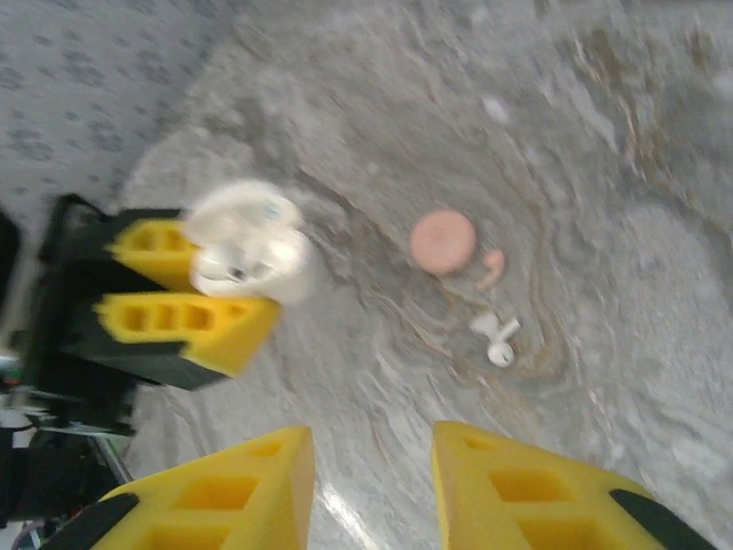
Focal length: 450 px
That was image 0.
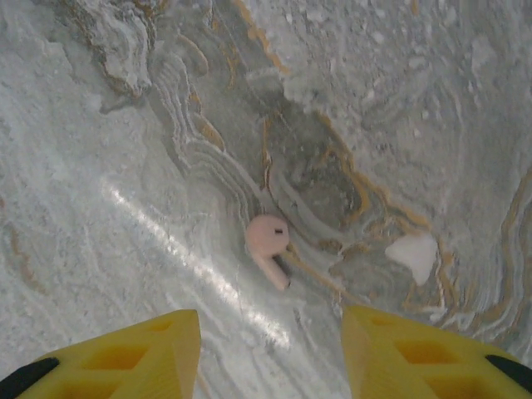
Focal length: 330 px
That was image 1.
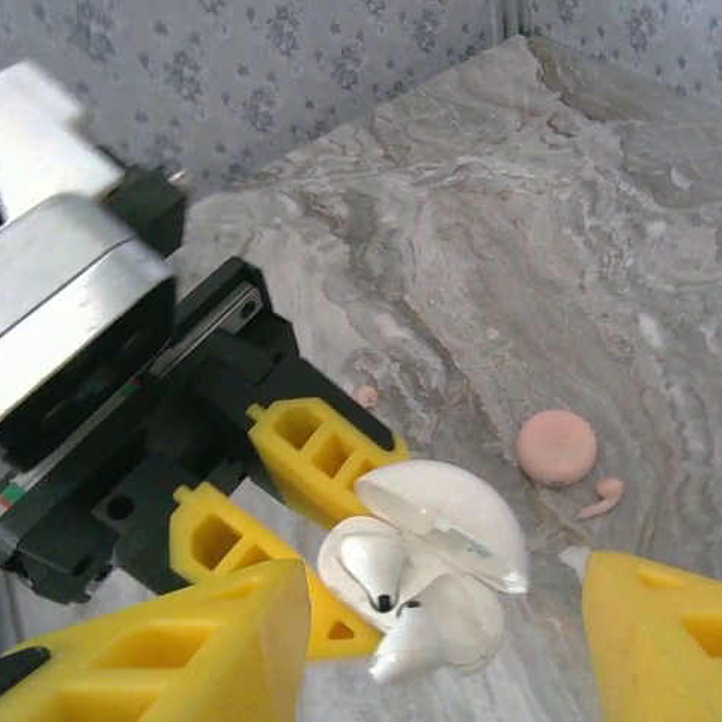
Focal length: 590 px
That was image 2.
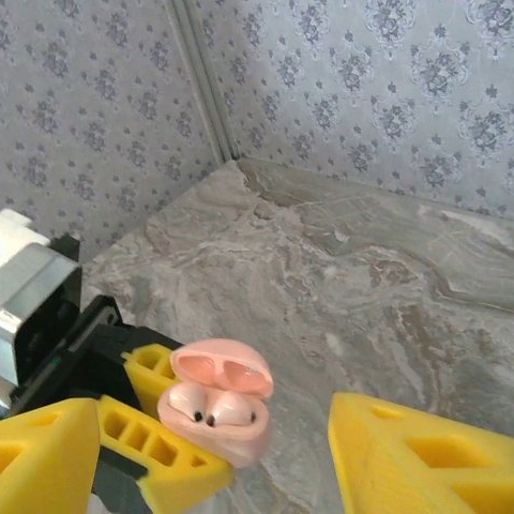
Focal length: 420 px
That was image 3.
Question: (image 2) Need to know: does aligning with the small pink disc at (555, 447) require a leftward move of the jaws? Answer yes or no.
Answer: no

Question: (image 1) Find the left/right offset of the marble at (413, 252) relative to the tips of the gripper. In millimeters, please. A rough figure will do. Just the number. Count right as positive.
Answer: +57

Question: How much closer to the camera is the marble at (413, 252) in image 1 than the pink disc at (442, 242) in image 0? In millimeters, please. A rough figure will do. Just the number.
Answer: 194

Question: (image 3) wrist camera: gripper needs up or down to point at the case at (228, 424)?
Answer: down

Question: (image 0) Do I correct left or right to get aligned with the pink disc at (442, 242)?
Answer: right

